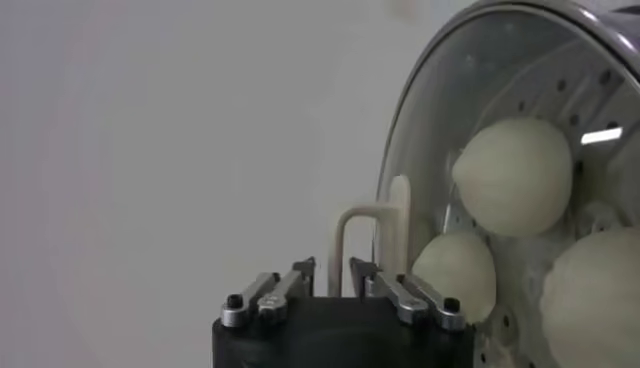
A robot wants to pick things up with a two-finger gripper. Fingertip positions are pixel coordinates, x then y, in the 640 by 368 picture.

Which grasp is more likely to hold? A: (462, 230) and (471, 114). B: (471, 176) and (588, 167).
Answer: B

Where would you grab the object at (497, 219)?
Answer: [[496, 241], [550, 112]]

